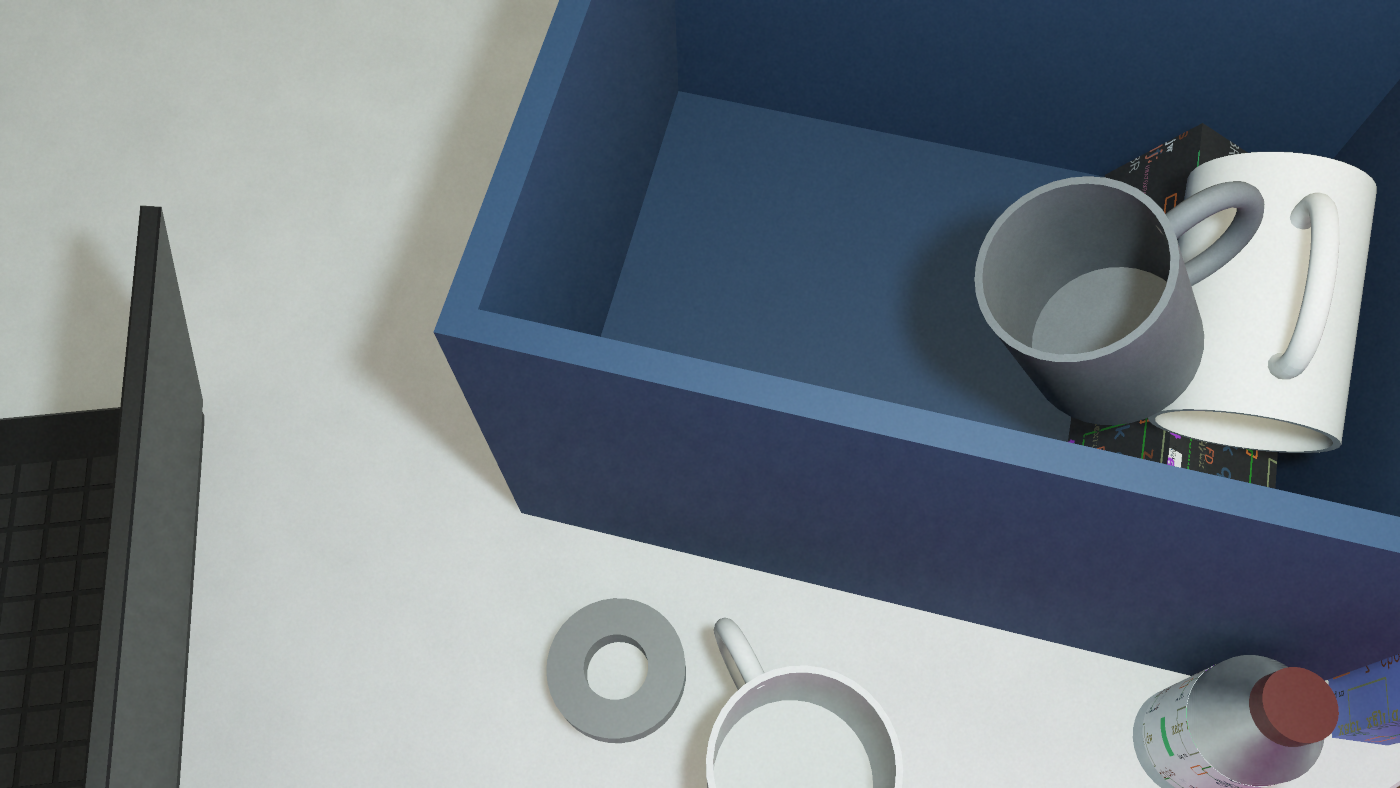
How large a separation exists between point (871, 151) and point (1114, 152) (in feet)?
0.46

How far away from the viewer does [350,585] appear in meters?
0.62

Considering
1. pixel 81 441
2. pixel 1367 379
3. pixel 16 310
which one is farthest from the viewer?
pixel 16 310

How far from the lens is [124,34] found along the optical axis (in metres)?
0.77

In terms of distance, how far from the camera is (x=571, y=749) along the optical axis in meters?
0.59

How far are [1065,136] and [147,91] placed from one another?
0.57m

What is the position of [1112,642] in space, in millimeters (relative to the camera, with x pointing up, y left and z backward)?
(-122, -203, -582)

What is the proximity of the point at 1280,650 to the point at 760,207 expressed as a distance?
36.5 cm

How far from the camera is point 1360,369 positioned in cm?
55.9

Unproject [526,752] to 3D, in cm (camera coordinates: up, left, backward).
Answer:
(-17.8, 8.6, -58.9)

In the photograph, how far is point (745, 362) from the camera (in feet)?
2.20

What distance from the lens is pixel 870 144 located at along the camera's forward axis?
28.61 inches

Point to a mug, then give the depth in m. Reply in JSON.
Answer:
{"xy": [797, 727], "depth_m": 0.589}

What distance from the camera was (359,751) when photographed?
590 mm

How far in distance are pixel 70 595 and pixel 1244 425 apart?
586 millimetres

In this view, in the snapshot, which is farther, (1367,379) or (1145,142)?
(1145,142)

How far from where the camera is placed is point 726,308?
0.68 m

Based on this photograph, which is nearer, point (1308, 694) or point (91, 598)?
point (1308, 694)
